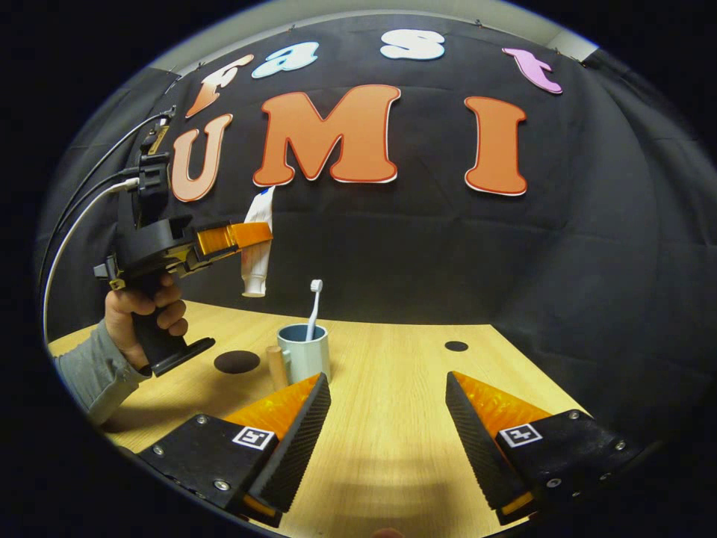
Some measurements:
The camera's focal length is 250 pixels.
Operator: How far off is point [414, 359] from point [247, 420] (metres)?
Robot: 0.411m
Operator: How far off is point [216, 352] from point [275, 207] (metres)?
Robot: 0.417m
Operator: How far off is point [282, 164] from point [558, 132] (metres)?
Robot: 0.710m
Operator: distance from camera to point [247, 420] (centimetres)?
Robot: 8.1cm
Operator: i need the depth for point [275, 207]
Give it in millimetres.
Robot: 570mm
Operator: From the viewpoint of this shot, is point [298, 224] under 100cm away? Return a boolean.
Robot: true
